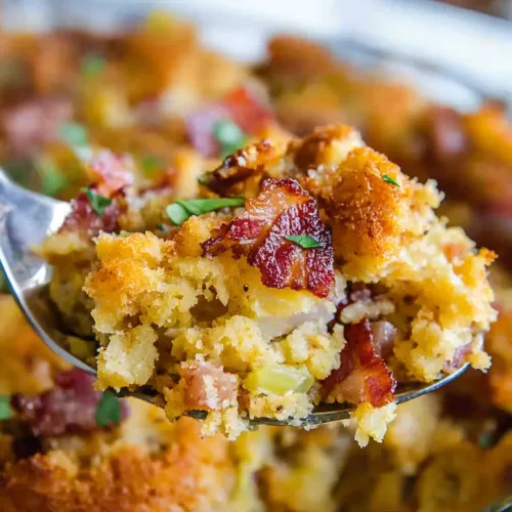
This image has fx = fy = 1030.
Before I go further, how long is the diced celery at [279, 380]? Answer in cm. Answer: 1.3
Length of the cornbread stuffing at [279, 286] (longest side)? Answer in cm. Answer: 8.2
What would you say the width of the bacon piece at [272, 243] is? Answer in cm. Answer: 2.0
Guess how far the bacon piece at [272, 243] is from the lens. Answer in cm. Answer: 19.0
